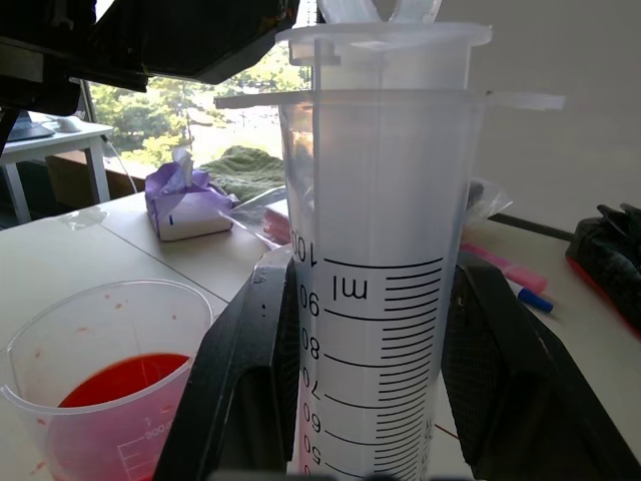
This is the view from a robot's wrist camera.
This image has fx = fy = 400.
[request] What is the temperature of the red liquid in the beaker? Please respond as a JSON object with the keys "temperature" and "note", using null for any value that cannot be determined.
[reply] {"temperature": null, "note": "The temperature of the liquid cannot be determined from the photo."}
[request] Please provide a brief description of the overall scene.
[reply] A black gripper holds a large translucent syringe marked in millilitres above a white table. A clear plastic beaker containing red liquid stands to the left, and various items lie on the table behind. Greenery is visible through a window in the background.
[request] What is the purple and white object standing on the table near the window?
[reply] A tissue box
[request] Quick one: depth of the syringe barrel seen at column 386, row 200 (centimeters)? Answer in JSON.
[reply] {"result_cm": 6.7}
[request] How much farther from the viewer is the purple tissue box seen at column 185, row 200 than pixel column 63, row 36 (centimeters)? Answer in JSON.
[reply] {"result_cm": 39.2}
